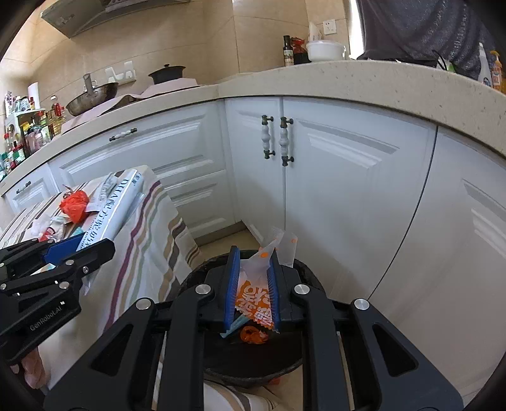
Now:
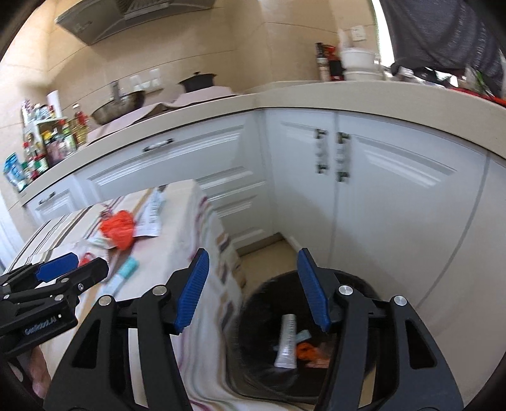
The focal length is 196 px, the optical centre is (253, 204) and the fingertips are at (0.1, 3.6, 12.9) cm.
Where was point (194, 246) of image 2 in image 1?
[138, 223]
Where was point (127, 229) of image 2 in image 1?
[79, 204]
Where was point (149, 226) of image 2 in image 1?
[98, 203]
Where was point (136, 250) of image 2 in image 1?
[85, 223]
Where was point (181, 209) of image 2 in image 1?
[130, 190]
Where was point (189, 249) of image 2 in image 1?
[133, 226]
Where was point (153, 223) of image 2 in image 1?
[102, 201]
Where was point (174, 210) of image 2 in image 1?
[124, 191]
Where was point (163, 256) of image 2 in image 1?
[108, 231]
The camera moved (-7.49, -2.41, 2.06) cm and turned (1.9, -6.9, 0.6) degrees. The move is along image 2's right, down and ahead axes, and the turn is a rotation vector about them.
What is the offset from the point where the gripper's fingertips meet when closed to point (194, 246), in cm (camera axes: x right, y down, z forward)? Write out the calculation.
In image 1: (138, 223)
Lens distortion: too large to triangulate
Estimated depth ≈ 31.7 cm
Right of the camera ≈ -10.1 cm
Down from the camera ≈ 7.2 cm
Offset = (right, down, depth) - fingertips = (-10.1, 7.2, 31.7) - (0.1, 3.6, 12.9) = (-10.2, 3.6, 18.8) cm
Between the fingers? no
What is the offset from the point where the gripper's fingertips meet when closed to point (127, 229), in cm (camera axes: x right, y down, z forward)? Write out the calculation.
In image 1: (79, 204)
Lens distortion: too large to triangulate
Estimated depth ≈ 23.0 cm
Right of the camera ≈ -17.5 cm
Down from the camera ≈ 3.5 cm
Offset = (right, down, depth) - fingertips = (-17.5, 3.5, 23.0) - (0.1, 3.6, 12.9) = (-17.6, -0.1, 10.1) cm
Between the fingers? no
